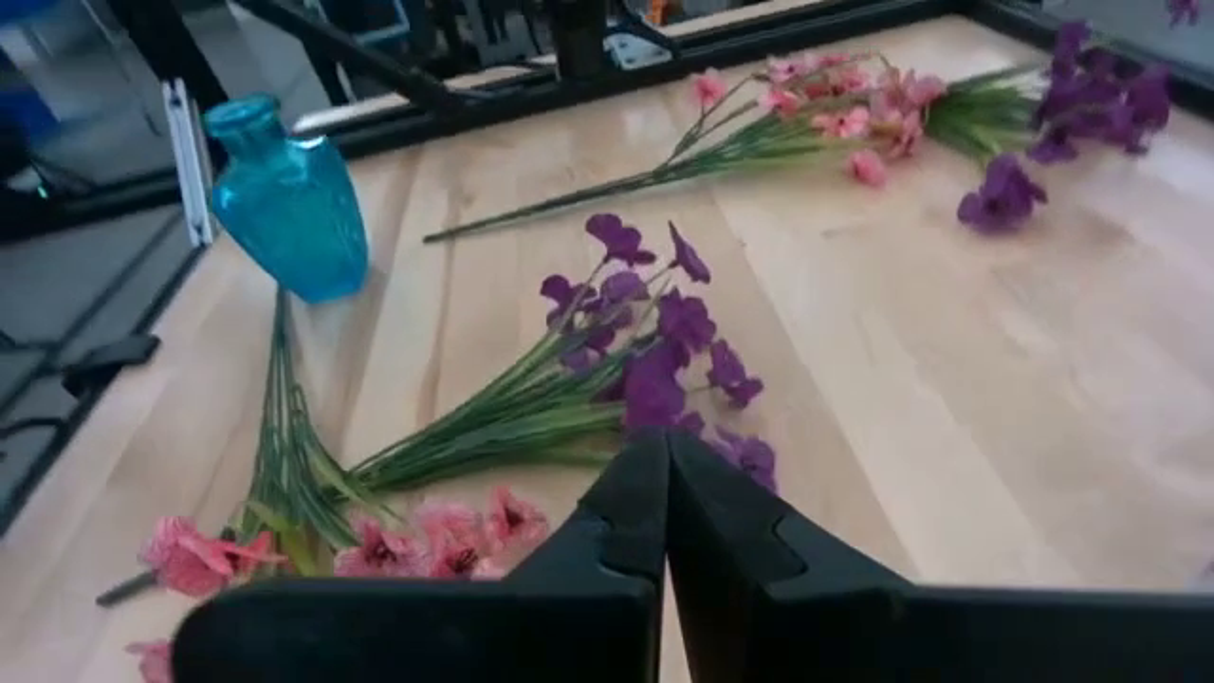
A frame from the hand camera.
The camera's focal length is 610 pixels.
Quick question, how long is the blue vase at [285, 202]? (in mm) About 132 millimeters.
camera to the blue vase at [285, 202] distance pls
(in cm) About 36.8 centimeters.
